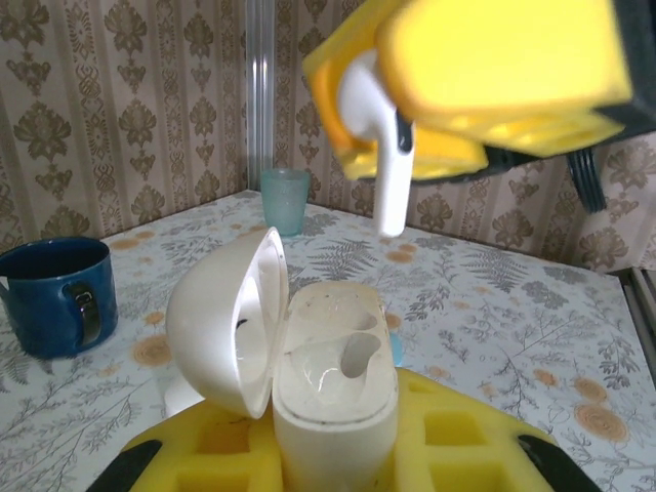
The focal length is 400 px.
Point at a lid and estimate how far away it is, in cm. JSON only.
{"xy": [220, 323], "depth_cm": 5.7}
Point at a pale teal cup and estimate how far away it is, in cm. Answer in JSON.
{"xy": [284, 200], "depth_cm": 62.1}
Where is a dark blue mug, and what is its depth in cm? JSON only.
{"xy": [51, 292], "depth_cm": 32.5}
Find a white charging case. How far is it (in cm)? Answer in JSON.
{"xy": [333, 384], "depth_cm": 6.2}
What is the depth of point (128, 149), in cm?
62.2
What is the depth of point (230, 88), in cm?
78.3
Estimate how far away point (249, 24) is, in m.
0.776
